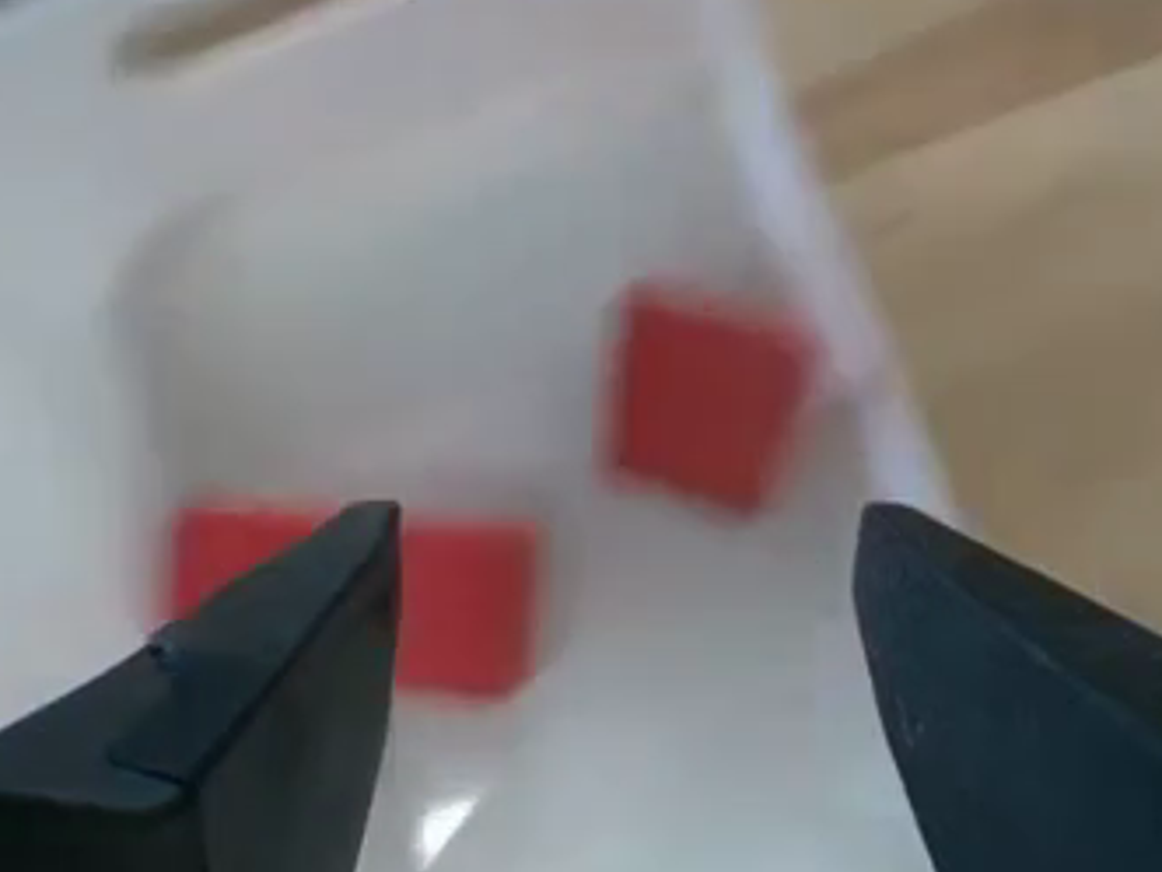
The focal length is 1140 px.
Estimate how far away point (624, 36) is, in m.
0.232
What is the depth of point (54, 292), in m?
0.222
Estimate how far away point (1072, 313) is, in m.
0.209
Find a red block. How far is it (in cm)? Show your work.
Location: (712, 358)
Opposite edges: (616, 377), (793, 422)
Size in the image = √((793 − 616)² + (422 − 377)²) = 183 px
Physical size ≈ 3.1 cm
Distance = focal length × physical size ÷ size in the image = 1140 × 3.1 ÷ 183 = 19.3 cm
